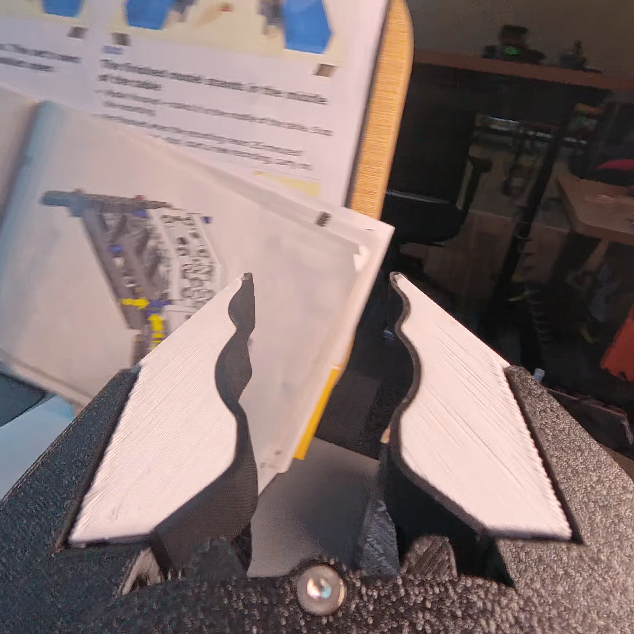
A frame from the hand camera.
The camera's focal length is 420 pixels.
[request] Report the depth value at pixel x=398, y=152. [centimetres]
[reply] Roughly 191.8 centimeters
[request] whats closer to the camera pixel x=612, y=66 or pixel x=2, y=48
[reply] Pixel x=2, y=48
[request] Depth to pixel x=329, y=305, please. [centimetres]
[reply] Roughly 20.5 centimeters
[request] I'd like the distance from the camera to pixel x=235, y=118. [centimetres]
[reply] Roughly 20.7 centimeters
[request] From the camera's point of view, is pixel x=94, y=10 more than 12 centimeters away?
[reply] Yes
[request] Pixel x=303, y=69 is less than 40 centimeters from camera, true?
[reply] Yes
